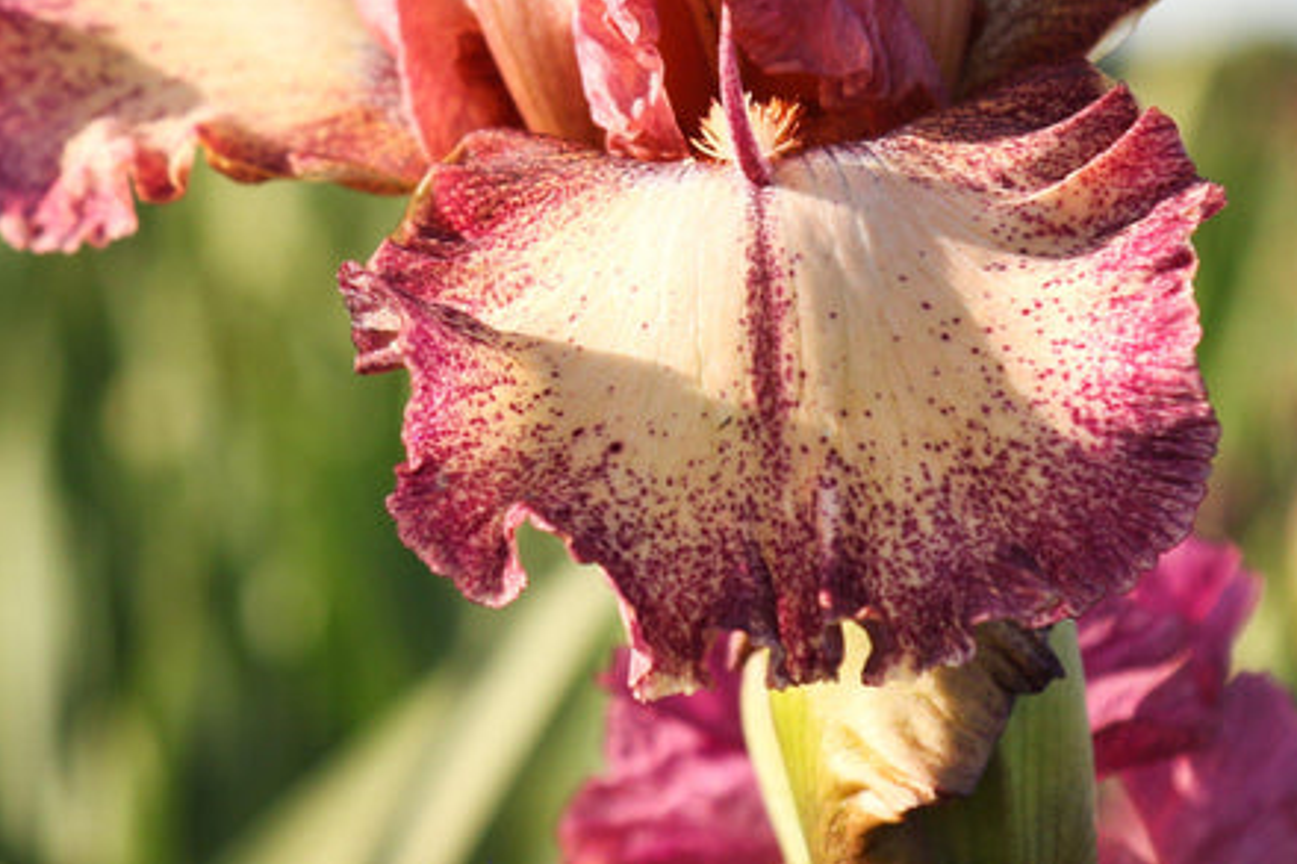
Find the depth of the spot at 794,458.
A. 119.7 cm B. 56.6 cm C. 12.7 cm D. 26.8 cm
D
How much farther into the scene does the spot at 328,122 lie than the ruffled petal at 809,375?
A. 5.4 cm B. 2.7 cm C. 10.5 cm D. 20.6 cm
A
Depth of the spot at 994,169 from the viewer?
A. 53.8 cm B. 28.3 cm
B
